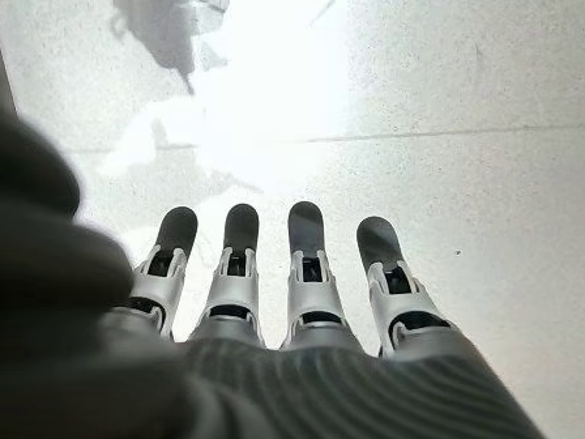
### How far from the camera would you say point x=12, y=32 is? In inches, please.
17.1 inches

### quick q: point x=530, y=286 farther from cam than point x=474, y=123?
yes

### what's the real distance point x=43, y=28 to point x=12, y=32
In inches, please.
1.5 inches

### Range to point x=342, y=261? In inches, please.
23.9 inches

